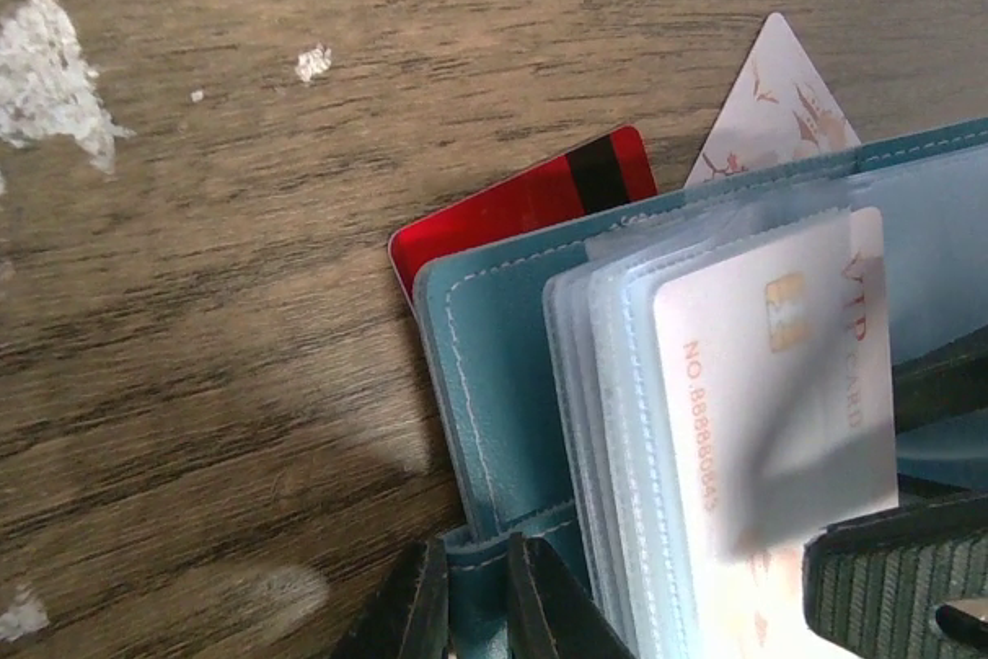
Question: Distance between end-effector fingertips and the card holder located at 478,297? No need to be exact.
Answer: 4 cm

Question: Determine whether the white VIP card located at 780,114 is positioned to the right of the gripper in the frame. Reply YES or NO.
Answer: YES

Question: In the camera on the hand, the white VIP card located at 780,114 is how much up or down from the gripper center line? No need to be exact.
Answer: 6 cm up

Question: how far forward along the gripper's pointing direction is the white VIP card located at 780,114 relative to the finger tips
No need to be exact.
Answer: 7 cm

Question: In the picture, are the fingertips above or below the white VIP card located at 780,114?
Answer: below

